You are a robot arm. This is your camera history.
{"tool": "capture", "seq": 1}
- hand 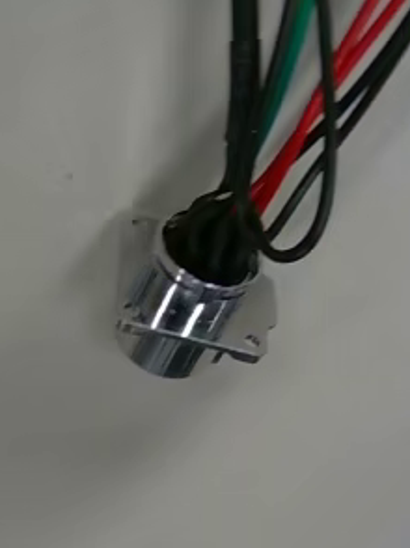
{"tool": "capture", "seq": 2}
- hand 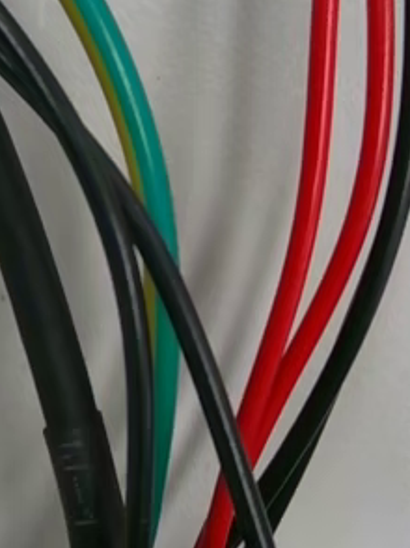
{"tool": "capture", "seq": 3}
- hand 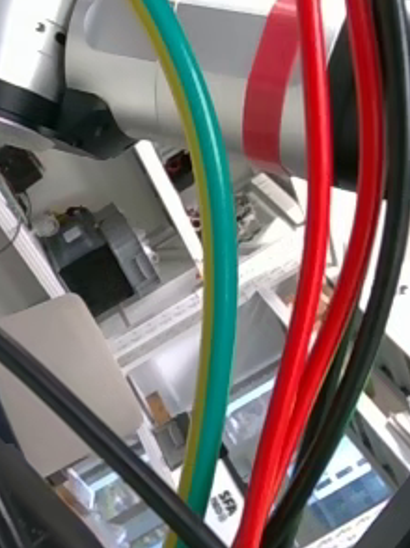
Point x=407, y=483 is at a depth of 216 mm.
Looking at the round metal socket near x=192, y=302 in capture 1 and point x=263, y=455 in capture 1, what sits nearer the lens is the round metal socket near x=192, y=302 in capture 1.
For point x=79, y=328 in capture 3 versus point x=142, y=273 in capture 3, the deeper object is point x=142, y=273 in capture 3.
